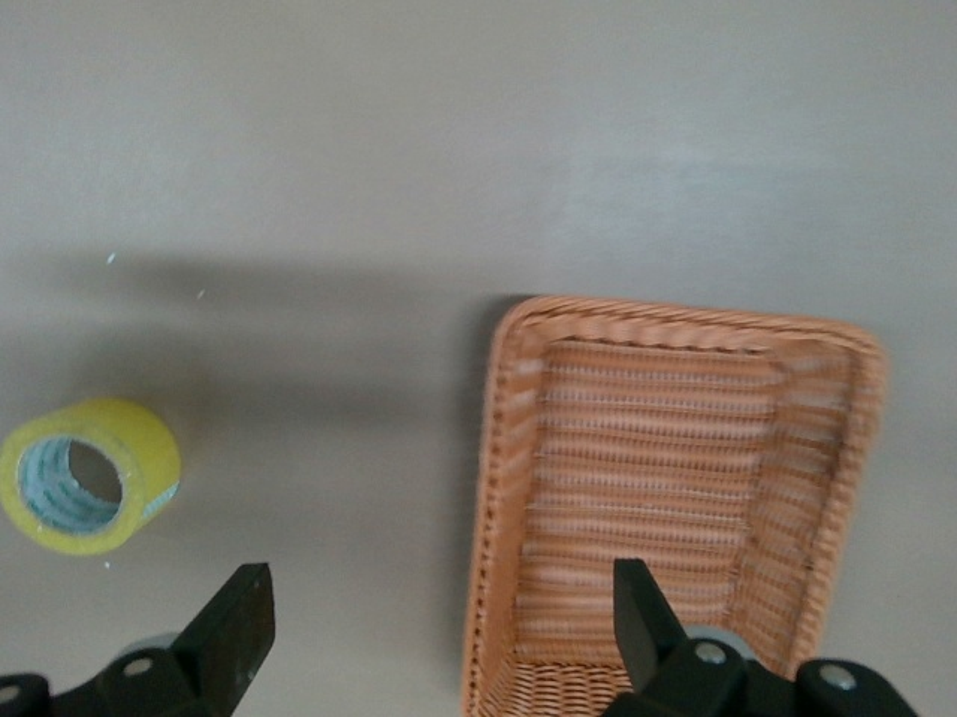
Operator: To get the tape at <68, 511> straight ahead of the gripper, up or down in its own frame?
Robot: down
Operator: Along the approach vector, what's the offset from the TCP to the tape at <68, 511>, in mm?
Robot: 274 millimeters
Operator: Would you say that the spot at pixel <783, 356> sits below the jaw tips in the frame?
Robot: no
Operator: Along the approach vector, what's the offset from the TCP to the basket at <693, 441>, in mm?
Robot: 263 millimeters
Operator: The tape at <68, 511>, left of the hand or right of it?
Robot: left
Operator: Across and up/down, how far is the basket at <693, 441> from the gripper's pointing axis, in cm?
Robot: right: 17.0 centimeters, down: 3.1 centimeters
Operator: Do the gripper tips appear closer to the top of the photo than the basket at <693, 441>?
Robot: no
